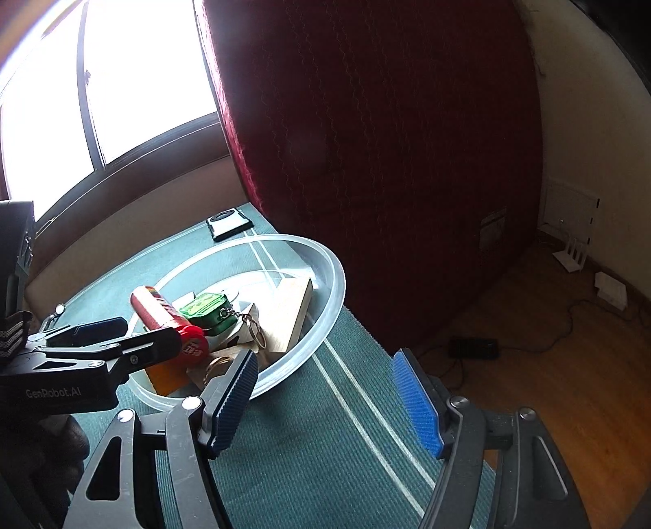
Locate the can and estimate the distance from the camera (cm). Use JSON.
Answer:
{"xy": [163, 313], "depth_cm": 15.8}

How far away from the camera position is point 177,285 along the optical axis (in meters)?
0.27

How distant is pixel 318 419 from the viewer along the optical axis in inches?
5.71

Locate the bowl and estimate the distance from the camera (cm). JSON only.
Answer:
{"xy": [330, 305], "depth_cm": 17.6}

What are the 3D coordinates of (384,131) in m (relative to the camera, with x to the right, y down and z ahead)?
(0.140, -0.375, 0.515)

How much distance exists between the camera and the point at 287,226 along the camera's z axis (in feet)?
1.74

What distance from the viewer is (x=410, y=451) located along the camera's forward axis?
0.383 ft

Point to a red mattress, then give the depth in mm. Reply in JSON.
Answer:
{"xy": [387, 143], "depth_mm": 532}

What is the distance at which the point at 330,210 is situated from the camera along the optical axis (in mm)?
551

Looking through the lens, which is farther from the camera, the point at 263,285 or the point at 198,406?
the point at 263,285

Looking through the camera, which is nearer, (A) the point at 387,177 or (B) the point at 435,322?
(A) the point at 387,177

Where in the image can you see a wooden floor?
[549, 346]

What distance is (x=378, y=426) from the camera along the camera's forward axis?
13.4cm

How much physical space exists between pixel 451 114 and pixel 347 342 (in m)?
0.78

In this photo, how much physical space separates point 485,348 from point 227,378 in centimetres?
99.9

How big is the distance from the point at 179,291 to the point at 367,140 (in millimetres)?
501

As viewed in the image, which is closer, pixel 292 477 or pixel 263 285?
pixel 292 477

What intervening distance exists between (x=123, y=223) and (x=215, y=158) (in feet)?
1.15

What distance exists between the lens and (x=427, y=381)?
87mm

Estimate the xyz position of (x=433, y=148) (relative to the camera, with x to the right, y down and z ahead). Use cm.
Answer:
(30.6, -39.6, 59.6)

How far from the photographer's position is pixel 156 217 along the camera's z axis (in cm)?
60.0
